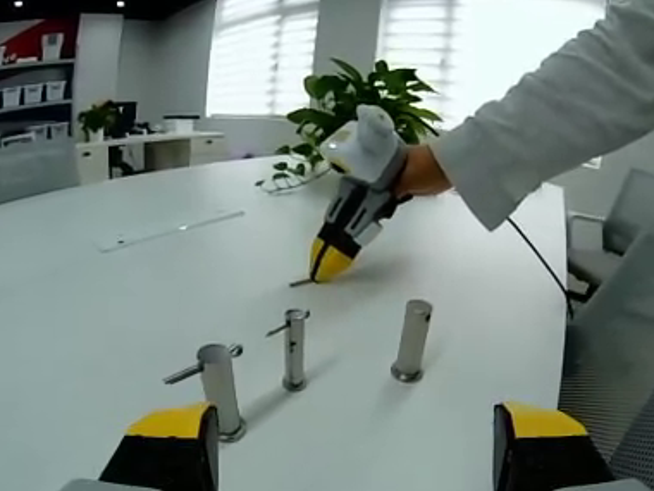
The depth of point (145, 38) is 444.7 cm.
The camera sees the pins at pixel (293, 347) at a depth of 24.0 cm.
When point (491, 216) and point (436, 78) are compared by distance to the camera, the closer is point (491, 216).
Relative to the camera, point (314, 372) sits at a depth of 27.2 cm.
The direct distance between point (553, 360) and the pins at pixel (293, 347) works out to 24.3 cm.
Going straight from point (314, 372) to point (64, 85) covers 531.4 cm.
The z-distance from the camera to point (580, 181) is 187.9 cm.
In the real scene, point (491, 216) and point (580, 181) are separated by 210.3 cm, point to point.
